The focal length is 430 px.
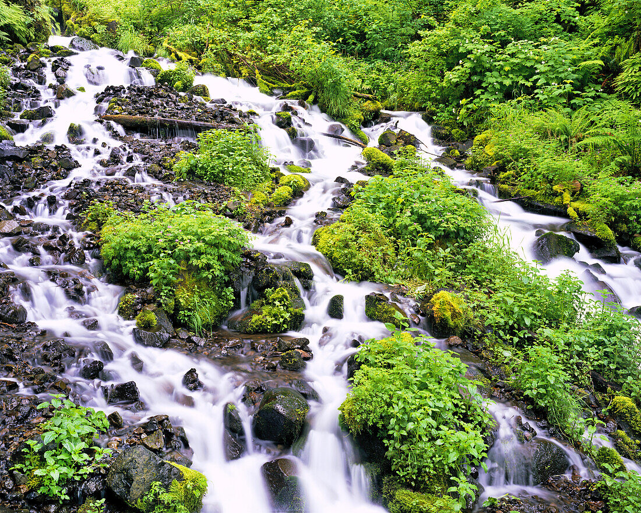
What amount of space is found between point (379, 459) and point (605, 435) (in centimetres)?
304

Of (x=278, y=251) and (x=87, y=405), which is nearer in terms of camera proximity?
(x=87, y=405)

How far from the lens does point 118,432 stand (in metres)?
4.33

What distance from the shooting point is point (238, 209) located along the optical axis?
8.55 m

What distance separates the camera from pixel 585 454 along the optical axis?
4988 millimetres

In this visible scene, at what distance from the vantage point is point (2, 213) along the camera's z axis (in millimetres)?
7453

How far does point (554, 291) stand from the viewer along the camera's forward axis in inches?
263

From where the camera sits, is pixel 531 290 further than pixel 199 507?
Yes

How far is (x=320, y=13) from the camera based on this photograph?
17.7m

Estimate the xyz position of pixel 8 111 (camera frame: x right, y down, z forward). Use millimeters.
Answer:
(-7943, -3701, 10914)

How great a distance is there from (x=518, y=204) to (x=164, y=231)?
801 centimetres

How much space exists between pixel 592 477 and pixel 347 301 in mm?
3775

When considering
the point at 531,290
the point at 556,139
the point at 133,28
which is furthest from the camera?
the point at 133,28

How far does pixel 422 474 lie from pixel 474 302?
3236 millimetres

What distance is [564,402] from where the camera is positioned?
5281mm

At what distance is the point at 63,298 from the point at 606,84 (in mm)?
14676

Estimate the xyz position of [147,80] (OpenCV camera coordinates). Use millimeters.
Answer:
(-5742, -5839, 14250)

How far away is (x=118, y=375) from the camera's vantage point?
16.8 feet

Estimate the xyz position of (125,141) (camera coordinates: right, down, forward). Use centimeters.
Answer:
(-494, -290, 1086)

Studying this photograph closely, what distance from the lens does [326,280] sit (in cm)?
743

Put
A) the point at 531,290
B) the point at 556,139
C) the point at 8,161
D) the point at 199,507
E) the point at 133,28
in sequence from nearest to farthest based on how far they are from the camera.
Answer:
the point at 199,507 < the point at 531,290 < the point at 8,161 < the point at 556,139 < the point at 133,28

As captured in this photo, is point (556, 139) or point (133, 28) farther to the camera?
point (133, 28)

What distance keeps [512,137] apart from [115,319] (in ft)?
33.0
